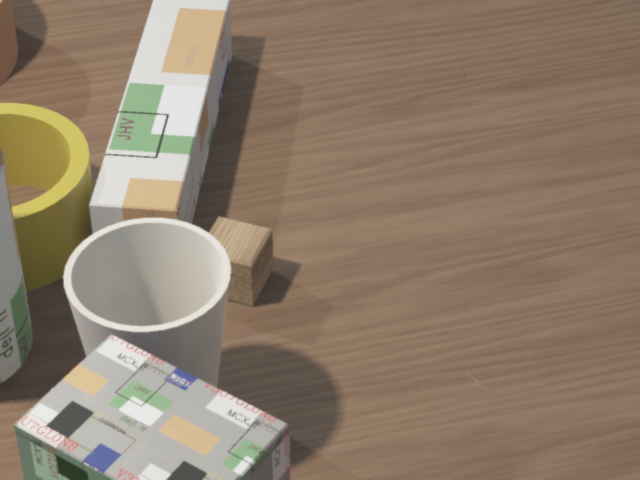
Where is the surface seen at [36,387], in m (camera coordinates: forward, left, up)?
(0.779, 0.132, -0.069)

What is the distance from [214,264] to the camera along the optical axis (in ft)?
2.386

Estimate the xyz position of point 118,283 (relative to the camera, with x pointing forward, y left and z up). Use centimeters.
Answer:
(74.7, 9.0, -1.9)

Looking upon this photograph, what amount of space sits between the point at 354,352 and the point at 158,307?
9.9 centimetres

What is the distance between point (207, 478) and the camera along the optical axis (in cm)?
61.9

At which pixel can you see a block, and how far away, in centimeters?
(245, 257), 80.3 centimeters

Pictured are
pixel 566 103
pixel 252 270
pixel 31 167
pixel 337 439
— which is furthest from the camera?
pixel 566 103

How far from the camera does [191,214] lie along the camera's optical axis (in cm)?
86.1

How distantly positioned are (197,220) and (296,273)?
66 mm

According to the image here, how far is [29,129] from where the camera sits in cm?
86.0

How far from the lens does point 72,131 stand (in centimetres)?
84.5

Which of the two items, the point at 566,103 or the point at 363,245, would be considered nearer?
the point at 363,245

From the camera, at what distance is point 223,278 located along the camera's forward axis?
708 mm

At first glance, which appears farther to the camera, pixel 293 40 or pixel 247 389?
pixel 293 40

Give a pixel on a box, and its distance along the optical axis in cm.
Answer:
[166, 115], 86.8 cm

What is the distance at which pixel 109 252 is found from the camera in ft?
2.413

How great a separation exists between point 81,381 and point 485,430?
20.1cm

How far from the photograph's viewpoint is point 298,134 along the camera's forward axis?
3.020ft

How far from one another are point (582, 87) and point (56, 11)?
31.9cm
